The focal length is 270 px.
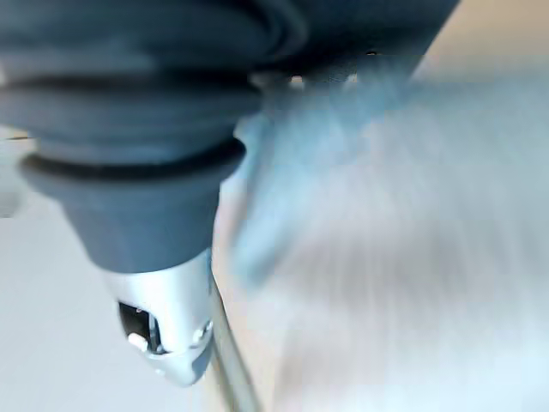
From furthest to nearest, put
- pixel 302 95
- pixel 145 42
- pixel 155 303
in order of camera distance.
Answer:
pixel 302 95, pixel 155 303, pixel 145 42

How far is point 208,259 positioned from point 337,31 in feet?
0.212

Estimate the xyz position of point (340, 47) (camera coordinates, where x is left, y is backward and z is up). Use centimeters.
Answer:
(-2.2, -7.8, 4.9)

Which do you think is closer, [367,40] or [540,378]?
[367,40]

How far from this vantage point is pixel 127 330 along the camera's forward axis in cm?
7.0

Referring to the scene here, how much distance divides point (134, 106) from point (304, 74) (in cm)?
7.4

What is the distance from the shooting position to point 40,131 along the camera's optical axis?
0.044 metres

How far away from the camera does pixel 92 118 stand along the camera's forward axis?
0.041 m

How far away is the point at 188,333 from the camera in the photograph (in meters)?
0.073

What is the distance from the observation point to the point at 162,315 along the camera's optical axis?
0.220 ft

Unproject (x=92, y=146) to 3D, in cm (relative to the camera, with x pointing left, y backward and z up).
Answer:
(2.7, -4.4, 1.2)

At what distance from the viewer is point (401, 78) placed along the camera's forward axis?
0.388 feet

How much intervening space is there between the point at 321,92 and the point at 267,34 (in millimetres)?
70

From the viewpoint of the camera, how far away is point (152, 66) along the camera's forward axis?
3.9cm

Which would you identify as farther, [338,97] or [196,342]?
[338,97]

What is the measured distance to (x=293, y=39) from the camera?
62 millimetres

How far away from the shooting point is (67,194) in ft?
0.161

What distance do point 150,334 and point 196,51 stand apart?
0.064m

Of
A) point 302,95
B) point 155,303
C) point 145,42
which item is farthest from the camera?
point 302,95

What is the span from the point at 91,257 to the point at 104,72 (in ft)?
0.136

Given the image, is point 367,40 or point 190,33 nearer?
point 190,33

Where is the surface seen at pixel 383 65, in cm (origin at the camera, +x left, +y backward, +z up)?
(-4.6, -10.4, 5.8)
